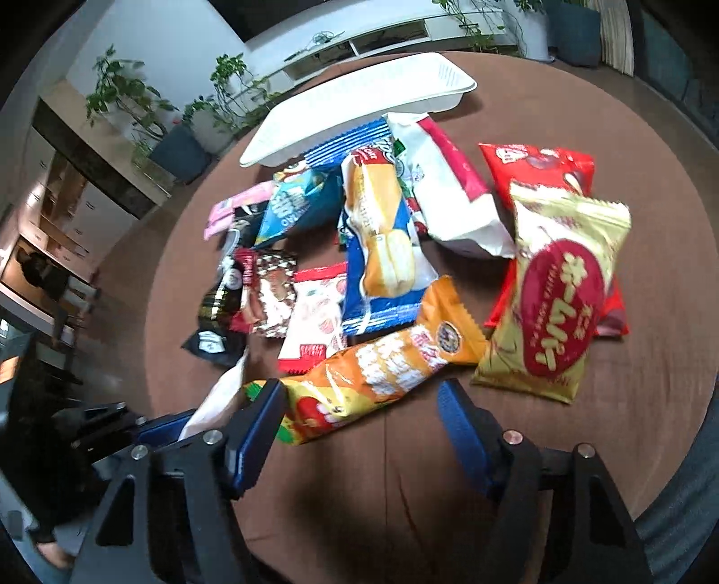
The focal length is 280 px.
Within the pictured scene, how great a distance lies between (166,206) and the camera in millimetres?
2125

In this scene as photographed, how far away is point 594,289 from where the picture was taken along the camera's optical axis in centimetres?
6.9

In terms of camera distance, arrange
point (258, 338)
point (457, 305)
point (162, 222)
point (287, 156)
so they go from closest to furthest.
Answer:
point (457, 305), point (258, 338), point (287, 156), point (162, 222)

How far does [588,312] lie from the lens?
7.2cm

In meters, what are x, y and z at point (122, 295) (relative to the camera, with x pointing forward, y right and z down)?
(1.810, -2.154, -0.123)

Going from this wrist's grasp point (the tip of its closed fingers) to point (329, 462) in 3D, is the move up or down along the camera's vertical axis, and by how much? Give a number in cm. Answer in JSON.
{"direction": "down", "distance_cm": 4.6}

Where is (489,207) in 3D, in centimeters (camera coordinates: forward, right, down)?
(11.1, 6.1, -4.7)

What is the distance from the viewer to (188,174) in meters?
1.914

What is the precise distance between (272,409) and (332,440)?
55 millimetres

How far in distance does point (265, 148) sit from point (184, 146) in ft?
7.364

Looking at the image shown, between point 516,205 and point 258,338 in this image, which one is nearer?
point 516,205

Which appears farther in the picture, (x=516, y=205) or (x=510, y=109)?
(x=510, y=109)

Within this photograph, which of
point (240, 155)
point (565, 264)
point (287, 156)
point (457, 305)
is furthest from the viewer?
point (240, 155)

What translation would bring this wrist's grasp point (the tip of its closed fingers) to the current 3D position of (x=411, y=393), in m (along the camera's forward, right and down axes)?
(0.001, 0.025, 0.005)

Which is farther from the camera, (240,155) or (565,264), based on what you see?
(240,155)

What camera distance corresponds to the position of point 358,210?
142 millimetres

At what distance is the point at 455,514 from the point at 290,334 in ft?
0.436

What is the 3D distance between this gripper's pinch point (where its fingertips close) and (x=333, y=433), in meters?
0.034

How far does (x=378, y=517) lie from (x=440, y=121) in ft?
1.065

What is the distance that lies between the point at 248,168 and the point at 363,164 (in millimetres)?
288

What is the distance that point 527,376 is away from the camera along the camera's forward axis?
95mm

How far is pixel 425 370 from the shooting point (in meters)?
0.115

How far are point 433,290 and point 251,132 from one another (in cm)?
52.0

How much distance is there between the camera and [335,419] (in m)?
0.122

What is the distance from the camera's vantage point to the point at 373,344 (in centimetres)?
12.5

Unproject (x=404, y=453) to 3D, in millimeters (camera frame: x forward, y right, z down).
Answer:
(119, 22, 70)

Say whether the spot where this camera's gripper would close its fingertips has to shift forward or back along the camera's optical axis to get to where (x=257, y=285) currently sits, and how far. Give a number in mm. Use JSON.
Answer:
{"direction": "forward", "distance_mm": 45}
